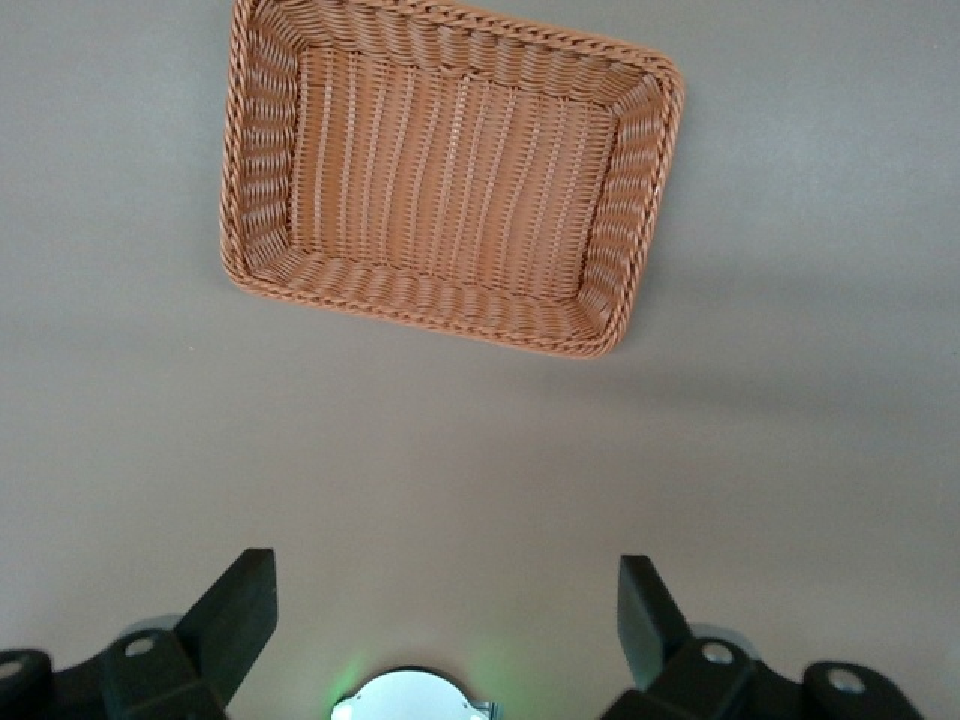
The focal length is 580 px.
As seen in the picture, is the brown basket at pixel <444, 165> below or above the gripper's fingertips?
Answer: Above
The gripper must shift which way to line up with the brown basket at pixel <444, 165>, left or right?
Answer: Left
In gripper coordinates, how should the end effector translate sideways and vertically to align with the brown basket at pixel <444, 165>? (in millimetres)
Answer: Left: 25 mm, up: 207 mm
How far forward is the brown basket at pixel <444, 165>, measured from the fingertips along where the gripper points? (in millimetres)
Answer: 365 mm
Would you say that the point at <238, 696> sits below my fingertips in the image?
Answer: Yes
